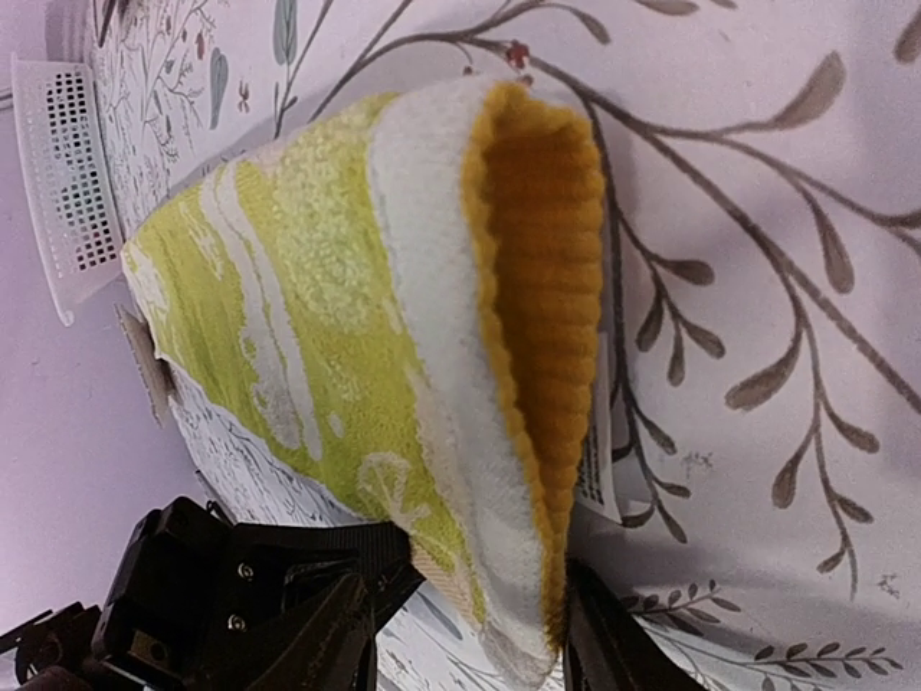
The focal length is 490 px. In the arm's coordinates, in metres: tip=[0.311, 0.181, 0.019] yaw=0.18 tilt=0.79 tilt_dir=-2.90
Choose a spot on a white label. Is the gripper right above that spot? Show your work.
White label: at (596, 468)
Going straight down, the gripper lands at: (522, 547)
Offset right in the picture ≈ 0.015 m
Offset up in the picture ≈ 0.034 m
Picture right, in the arm's axes = (cos(yaw), sin(yaw)) = (cos(0.18), sin(0.18)) = (0.984, 0.179)
Picture up, in the arm's axes = (-sin(yaw), cos(yaw)) = (-0.179, 0.984)
Move = offset right × picture right + offset up × picture up = 0.015 × (0.984, 0.179) + 0.034 × (-0.179, 0.984) = (0.009, 0.036) m
Target = tip + move = (0.311, 0.181) + (0.009, 0.036) = (0.320, 0.217) m
Distance to move = √(0.009² + 0.036²) = 0.037 m
Lined up (within 0.02 m)? 0.037 ≥ 0.02, so no
